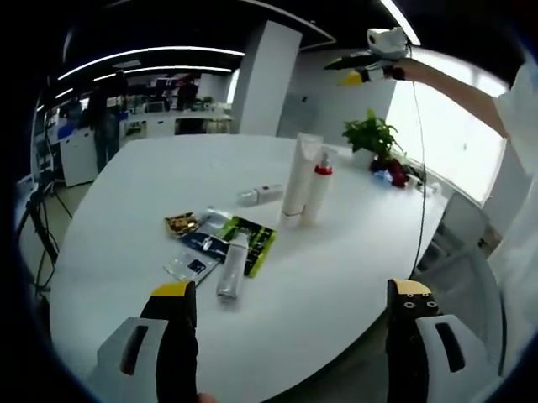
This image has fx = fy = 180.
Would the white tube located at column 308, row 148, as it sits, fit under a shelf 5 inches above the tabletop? no
